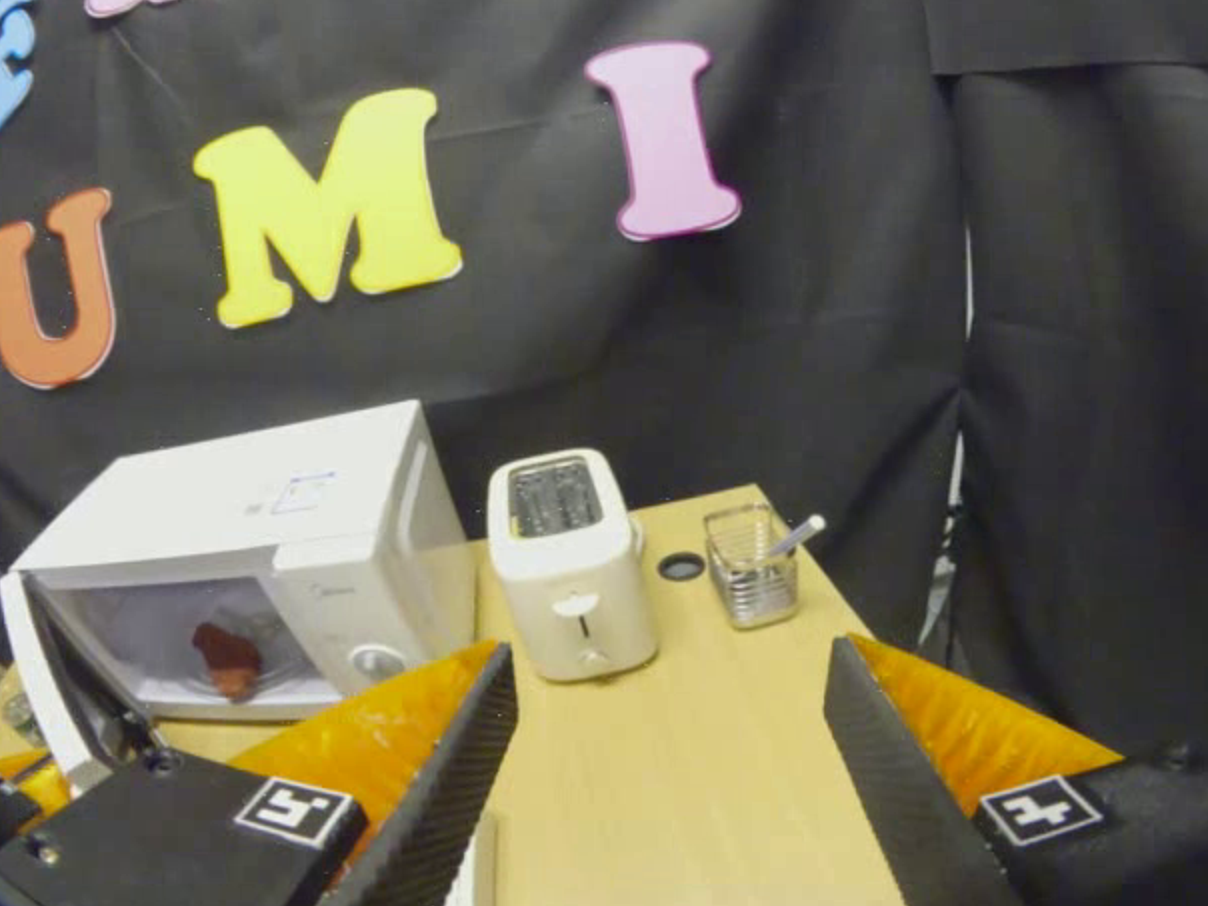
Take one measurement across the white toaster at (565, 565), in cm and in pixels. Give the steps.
Physical size ≈ 12.3 cm
Opposite edges: (497, 577), (641, 553)
Size in the image = √((641 − 497)² + (577 − 553)²) = 146 px
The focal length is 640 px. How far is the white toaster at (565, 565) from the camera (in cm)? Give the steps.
Distance = focal length × physical size / size in the image = 640 × 12.3 / 146 = 53.9 cm
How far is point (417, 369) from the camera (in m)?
0.84
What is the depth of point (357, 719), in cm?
10.0
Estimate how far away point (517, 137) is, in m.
0.77
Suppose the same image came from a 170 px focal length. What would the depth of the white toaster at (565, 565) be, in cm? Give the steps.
Distance = focal length × physical size / size in the image = 170 × 12.3 / 146 = 14.3 cm
